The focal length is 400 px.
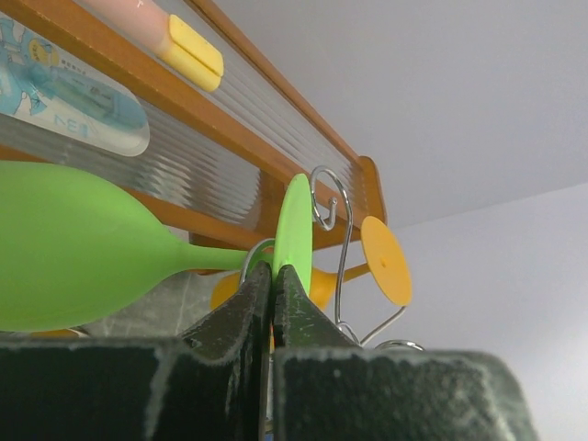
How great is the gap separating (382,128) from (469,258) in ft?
1.281

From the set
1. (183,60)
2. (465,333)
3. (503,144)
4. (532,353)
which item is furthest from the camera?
(465,333)

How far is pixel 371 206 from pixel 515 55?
262 millimetres

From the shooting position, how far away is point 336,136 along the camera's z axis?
0.454 m

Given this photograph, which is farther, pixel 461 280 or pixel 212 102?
pixel 461 280

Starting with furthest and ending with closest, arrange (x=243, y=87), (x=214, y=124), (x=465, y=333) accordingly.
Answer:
1. (x=465, y=333)
2. (x=243, y=87)
3. (x=214, y=124)

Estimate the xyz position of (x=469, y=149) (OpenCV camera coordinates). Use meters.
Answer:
(0.296, -0.120, 0.666)

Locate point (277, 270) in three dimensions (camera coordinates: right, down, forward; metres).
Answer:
(-0.005, 0.016, 0.131)

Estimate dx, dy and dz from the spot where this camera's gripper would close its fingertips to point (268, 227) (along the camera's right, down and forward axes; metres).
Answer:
(-0.029, -0.009, 0.404)

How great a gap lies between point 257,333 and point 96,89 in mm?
309

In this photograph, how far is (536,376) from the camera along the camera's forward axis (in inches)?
27.71

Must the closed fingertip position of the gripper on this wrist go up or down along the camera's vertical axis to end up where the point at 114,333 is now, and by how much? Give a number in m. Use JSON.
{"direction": "down", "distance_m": 0.115}

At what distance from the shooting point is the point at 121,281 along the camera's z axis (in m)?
0.136

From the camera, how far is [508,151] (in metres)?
0.672

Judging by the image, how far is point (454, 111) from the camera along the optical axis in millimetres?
583

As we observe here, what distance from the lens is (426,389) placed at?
0.032m

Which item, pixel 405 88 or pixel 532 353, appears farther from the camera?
pixel 532 353

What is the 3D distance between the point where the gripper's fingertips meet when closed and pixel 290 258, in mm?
8

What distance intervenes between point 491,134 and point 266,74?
0.458 m

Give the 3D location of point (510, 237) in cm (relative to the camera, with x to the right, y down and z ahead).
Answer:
(44.3, 3.5, 80.8)

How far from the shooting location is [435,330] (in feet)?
2.670

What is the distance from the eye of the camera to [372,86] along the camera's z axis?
53.5 centimetres

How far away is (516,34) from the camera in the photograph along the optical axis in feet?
1.533

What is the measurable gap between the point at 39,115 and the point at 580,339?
33.45 inches

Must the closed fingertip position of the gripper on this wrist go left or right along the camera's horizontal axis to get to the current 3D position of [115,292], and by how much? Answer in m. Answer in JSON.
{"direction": "left", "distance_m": 0.056}

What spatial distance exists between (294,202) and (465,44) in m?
0.441
